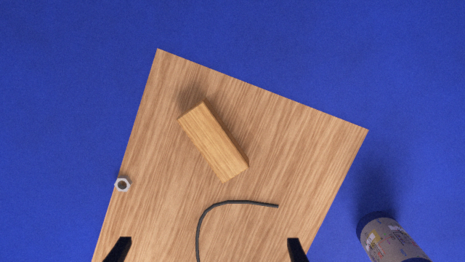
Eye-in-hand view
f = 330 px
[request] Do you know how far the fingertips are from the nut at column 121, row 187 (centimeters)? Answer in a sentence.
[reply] From the fingertips, the distance to the nut at column 121, row 187 comes to 25.2 cm.
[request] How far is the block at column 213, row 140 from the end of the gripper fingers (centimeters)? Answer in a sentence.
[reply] The block at column 213, row 140 lies roughly 18.6 cm from the fingertips.
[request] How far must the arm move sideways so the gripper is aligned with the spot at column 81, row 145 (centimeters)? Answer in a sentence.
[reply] The lateral shift required before the jaws line up with the spot at column 81, row 145 is 16.0 cm left.
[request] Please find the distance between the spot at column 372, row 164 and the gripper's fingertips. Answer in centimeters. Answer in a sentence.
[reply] The distance separating the spot at column 372, row 164 from the fingertips is 27.2 cm.
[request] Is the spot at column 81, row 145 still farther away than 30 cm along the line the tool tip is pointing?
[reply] no
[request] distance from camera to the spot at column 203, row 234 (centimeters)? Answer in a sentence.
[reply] The spot at column 203, row 234 is at a depth of 39.3 cm.
